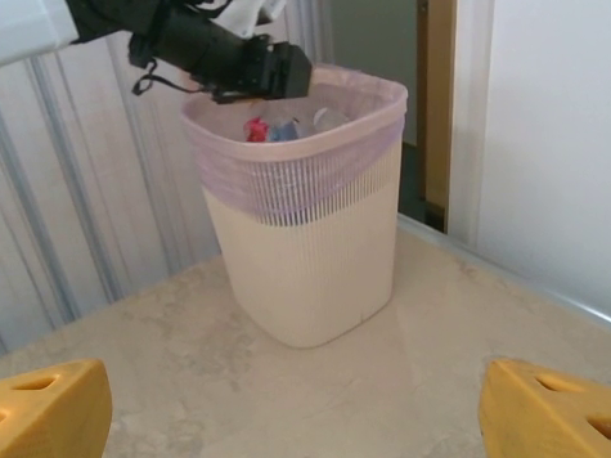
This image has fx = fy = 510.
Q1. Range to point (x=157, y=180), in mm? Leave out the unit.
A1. 843

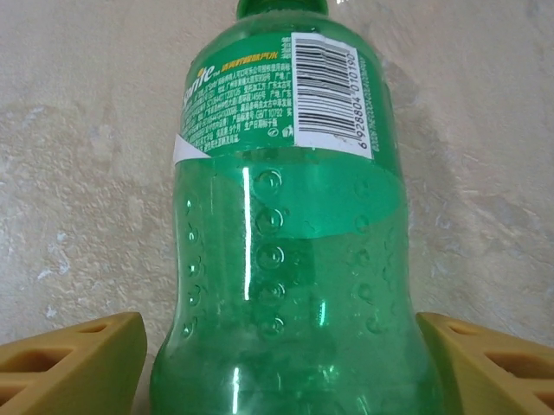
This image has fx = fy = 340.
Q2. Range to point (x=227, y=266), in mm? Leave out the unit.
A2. 68

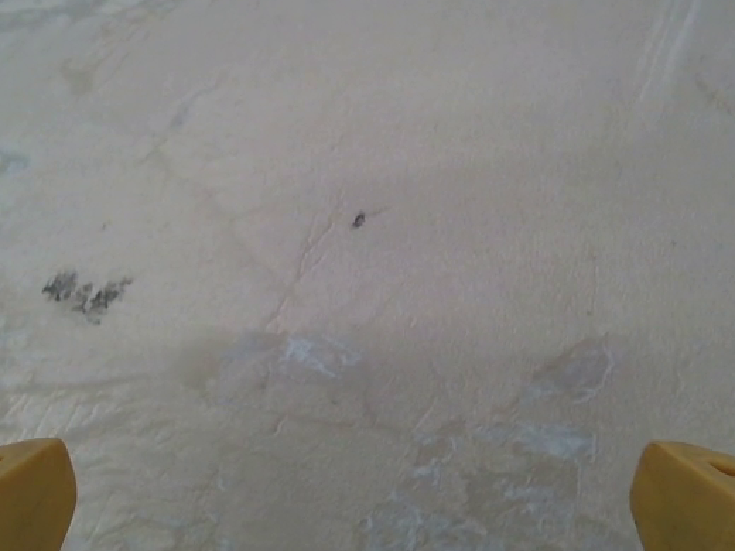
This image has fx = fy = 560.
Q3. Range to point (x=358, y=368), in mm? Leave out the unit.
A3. 168

